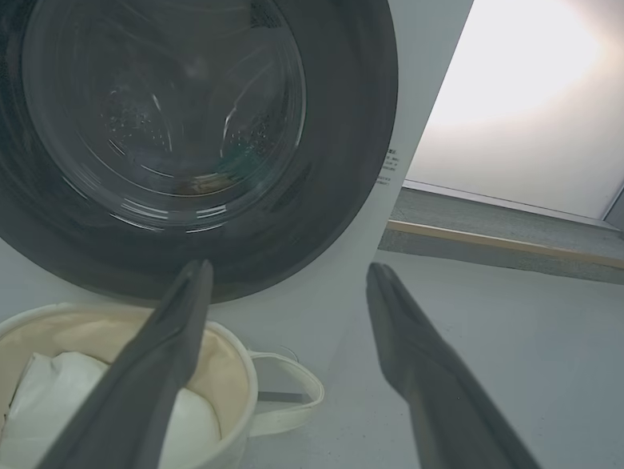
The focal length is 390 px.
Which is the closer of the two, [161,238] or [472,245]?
[161,238]

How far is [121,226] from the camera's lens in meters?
0.473

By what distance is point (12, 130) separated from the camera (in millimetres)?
395

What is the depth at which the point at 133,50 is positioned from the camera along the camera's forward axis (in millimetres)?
413

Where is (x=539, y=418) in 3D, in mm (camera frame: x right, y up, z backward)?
(480, -388, -841)

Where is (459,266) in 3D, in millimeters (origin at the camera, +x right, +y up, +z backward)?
(516, -114, -1404)

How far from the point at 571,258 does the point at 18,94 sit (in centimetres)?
172.4

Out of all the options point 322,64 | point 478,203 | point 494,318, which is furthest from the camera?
point 478,203

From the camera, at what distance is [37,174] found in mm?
421

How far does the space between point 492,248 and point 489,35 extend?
0.760 meters

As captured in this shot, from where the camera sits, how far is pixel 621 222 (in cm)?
183.1

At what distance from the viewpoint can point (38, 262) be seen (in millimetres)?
449

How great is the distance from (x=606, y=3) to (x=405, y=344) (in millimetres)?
1873

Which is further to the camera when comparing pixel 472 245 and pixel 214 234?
pixel 472 245

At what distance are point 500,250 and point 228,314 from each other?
119.8cm

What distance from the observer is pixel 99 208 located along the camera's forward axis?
46.8cm

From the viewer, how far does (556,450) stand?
77.1cm

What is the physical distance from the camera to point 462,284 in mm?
1284

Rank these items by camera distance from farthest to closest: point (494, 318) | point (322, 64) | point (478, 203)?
point (478, 203) > point (494, 318) > point (322, 64)

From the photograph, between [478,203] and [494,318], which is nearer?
[494,318]

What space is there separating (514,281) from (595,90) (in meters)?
0.854

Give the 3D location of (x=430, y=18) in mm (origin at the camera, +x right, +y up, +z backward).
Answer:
(125, 229, -415)

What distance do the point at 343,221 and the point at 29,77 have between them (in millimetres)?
374
